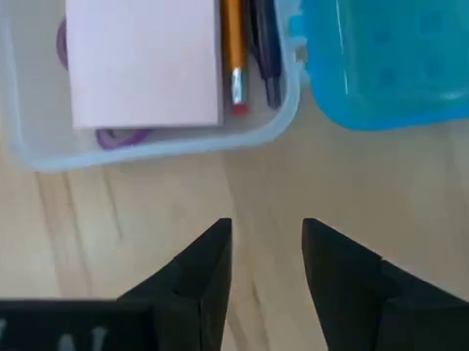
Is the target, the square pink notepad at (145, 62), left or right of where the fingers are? Left.
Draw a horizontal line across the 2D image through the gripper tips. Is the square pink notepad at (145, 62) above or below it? Above.
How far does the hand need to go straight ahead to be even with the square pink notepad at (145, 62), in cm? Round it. About 5 cm.
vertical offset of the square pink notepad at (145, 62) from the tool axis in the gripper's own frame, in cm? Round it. 5 cm up.
